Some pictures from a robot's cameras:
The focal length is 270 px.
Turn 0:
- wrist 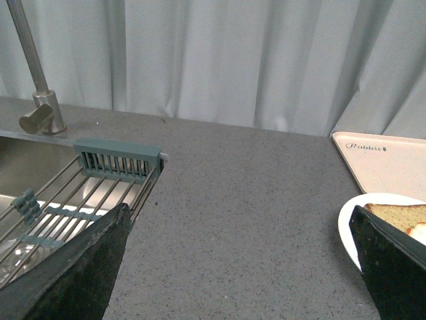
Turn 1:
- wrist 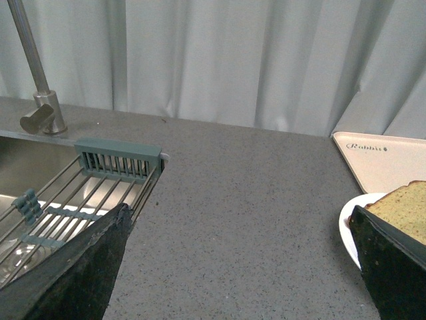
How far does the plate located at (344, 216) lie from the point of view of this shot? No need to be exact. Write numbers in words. thirty-nine centimetres
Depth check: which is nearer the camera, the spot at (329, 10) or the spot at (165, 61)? the spot at (329, 10)
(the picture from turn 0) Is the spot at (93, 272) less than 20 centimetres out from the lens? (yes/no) yes
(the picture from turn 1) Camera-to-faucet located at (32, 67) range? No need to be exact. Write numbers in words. fifty-three centimetres
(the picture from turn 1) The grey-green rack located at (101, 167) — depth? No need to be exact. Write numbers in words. fifty-six centimetres
